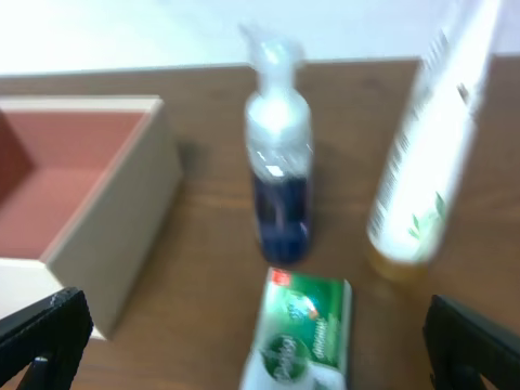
Say how far the tool tip is from the bottle near (x=277, y=109).

5.4 inches

